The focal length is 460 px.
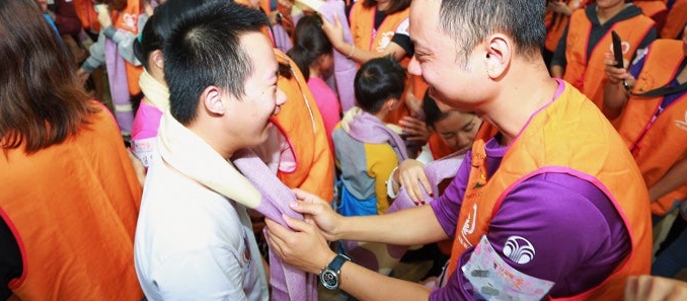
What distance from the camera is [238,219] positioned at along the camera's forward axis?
135 centimetres

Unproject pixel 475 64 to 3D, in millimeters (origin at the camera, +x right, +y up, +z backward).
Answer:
(310, 202, -1053)

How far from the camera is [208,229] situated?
3.83ft

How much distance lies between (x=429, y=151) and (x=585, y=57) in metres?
1.38

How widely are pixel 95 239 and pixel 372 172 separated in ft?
4.31

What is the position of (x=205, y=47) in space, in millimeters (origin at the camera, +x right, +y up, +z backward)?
(-365, 274, -1227)

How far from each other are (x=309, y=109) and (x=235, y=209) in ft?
2.11

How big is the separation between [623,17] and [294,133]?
7.52 ft

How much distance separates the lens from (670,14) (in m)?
3.94

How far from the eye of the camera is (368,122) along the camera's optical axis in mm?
2346

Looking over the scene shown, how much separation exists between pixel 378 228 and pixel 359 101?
40.2 inches

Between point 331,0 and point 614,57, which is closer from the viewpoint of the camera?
point 614,57

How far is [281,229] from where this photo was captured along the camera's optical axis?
1.34m

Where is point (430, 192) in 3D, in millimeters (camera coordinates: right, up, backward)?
(349, -167, -1824)

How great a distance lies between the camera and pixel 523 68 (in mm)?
1060

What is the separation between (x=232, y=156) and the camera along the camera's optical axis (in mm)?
1476

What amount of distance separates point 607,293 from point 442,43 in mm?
708

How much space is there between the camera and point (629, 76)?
226 centimetres

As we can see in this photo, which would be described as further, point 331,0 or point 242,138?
point 331,0

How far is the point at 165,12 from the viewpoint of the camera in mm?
1747

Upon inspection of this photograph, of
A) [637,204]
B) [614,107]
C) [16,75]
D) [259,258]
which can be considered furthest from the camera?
[614,107]

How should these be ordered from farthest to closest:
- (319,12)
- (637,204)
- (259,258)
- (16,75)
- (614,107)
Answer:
(319,12) → (614,107) → (259,258) → (16,75) → (637,204)

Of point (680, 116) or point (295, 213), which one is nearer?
point (295, 213)
